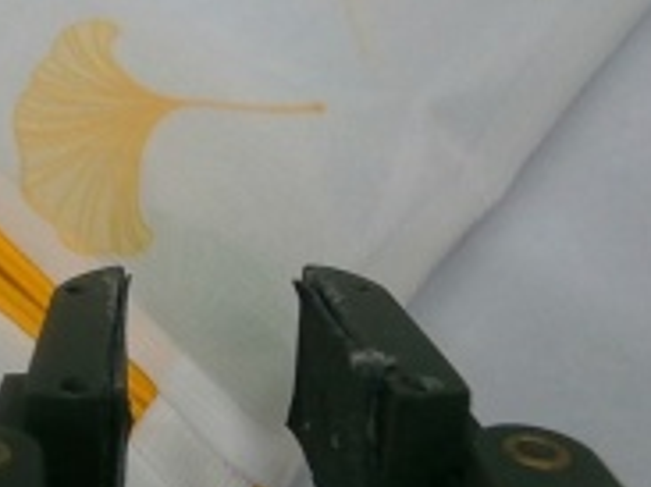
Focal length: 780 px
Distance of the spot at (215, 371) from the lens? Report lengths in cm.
13.9 centimetres

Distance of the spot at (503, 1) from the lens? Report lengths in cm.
17.3 centimetres

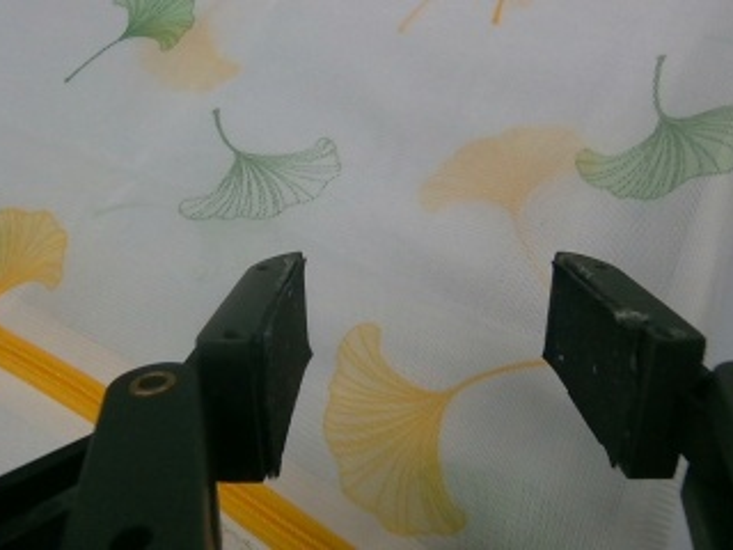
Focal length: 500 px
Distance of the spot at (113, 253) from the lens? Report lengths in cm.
17.4 centimetres

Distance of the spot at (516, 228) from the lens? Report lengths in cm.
14.6 centimetres

